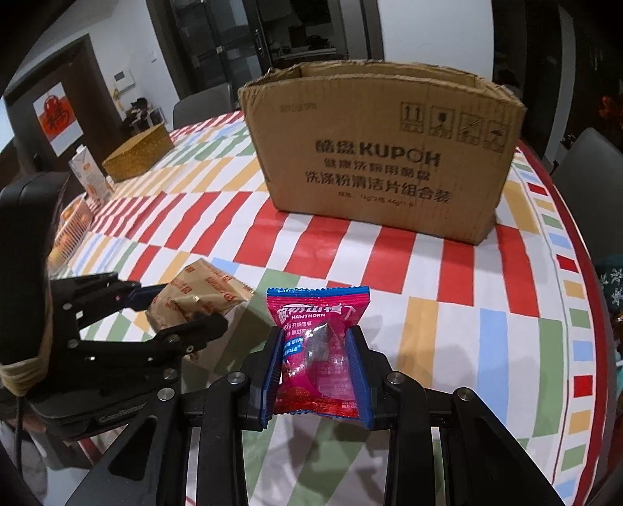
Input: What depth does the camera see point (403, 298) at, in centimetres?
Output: 18.9 cm
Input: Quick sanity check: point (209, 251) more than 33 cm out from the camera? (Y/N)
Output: N
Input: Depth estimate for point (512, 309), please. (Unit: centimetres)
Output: 16.0 cm
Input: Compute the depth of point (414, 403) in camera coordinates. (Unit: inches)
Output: 2.4 in
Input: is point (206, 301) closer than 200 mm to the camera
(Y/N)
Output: Y
